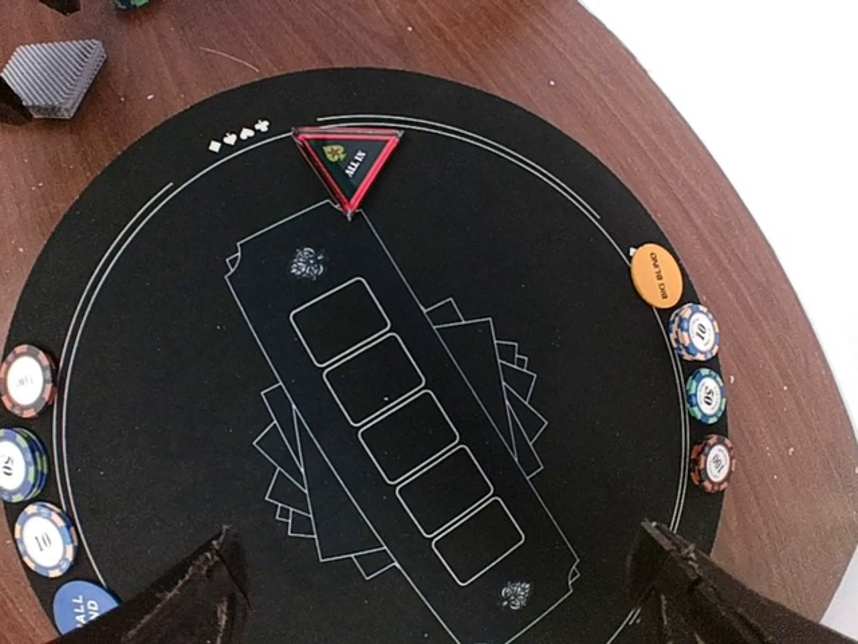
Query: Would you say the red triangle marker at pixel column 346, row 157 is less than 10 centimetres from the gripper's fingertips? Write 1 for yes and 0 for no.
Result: 0
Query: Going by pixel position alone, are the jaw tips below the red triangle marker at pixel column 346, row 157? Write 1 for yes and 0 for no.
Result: 1.
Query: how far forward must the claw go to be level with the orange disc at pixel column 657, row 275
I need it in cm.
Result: Only counting the approach direction, the orange disc at pixel column 657, row 275 is forward of the fingertip plane by 22.6 centimetres.
